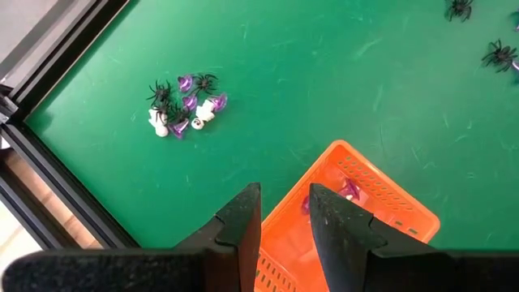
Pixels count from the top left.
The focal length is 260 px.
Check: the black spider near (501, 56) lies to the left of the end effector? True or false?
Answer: false
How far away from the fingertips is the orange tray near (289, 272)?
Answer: Around 20.6 centimetres to the orange tray near (289, 272).
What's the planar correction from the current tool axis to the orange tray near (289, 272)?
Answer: In the gripper's frame, pointing the fingers straight at the orange tray near (289, 272) calls for a shift of 1.9 centimetres to the right and 16.6 centimetres down.
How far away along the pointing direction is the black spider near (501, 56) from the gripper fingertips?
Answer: The black spider near (501, 56) is 19.7 centimetres ahead.
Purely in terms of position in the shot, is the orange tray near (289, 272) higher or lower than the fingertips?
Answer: In the shot, the orange tray near (289, 272) appears lower than the fingertips.
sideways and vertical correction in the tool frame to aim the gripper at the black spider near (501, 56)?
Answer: Shift 24.4 centimetres to the right and 5.3 centimetres up.
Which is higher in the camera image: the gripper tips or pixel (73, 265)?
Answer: In the camera image, the gripper tips appear higher than pixel (73, 265).
